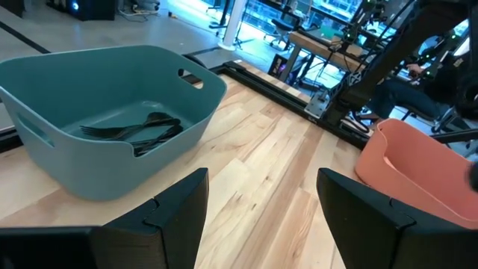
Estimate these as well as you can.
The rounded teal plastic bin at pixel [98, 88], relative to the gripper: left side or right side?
Left.

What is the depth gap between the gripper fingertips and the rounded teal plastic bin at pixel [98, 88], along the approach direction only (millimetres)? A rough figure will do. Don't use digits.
Two hundred ninety-four millimetres.

